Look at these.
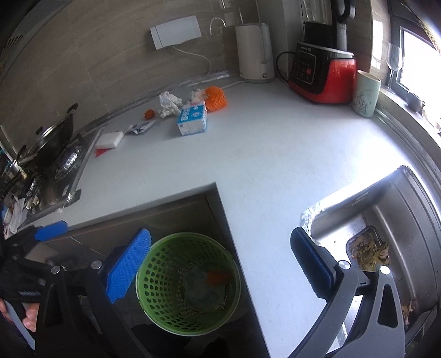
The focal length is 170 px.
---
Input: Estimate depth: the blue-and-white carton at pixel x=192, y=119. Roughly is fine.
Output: 38 centimeters
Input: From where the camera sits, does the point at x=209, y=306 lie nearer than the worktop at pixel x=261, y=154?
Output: no
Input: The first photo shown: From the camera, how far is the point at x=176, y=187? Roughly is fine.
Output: 31 centimeters
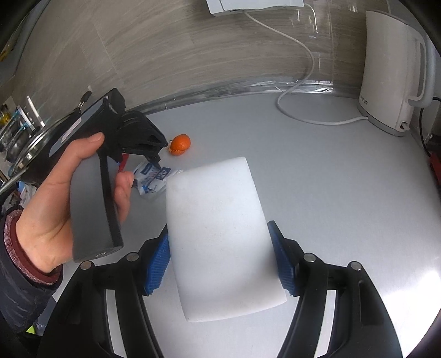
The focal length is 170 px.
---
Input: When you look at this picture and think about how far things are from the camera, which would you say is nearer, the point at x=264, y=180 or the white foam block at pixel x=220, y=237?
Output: the white foam block at pixel x=220, y=237
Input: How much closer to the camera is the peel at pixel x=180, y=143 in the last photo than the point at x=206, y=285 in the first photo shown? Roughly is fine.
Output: 24 centimeters
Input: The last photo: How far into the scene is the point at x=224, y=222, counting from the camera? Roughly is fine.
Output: 10 centimeters
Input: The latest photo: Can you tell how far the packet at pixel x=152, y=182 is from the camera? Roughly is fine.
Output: 25 centimeters
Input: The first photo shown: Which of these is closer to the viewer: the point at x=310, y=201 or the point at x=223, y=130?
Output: the point at x=310, y=201
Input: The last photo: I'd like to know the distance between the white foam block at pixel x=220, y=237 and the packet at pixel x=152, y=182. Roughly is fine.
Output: 19 centimeters
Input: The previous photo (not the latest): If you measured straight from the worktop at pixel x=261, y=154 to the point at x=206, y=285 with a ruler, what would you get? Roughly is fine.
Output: 48 centimeters
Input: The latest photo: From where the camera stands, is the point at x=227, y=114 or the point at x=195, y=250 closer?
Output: the point at x=195, y=250
